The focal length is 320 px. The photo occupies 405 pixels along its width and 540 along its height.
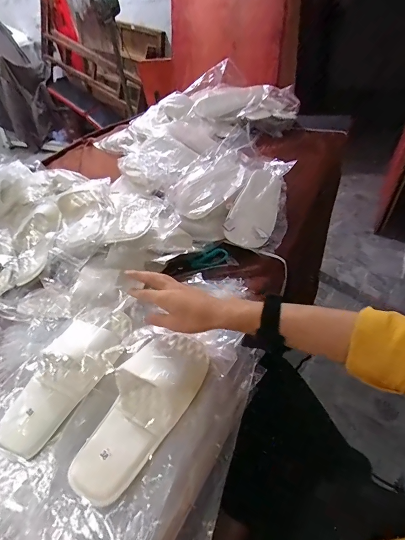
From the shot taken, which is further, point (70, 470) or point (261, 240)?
point (261, 240)

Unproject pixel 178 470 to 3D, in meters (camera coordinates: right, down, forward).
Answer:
(-0.027, 0.234, 0.373)

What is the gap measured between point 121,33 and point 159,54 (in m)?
0.28

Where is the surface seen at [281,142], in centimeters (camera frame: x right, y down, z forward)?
(28.1, -45.4, 114.4)

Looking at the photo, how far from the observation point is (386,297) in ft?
5.73

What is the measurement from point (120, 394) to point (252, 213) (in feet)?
1.41

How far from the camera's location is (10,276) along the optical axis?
1.927 feet

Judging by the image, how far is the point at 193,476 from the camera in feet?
1.23

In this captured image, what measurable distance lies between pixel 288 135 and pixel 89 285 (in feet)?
3.03

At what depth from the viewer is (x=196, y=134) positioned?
1025 mm

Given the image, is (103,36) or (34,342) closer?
(34,342)

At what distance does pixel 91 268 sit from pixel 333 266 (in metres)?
1.49

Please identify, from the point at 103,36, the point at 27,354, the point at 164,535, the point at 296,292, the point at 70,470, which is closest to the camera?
the point at 164,535

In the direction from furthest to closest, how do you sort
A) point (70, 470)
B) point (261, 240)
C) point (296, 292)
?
1. point (296, 292)
2. point (261, 240)
3. point (70, 470)

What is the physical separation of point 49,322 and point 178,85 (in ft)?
7.94

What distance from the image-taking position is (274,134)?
1.12m

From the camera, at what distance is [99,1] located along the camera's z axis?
1943 mm

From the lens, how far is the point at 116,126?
1300mm

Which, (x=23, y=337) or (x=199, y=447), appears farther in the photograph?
(x=23, y=337)

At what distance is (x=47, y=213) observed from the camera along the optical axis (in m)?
0.65

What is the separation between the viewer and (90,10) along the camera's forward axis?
1970 millimetres

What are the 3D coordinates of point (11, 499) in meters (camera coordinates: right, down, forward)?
(-0.210, 0.252, 0.353)

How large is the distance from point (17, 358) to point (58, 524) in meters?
0.25
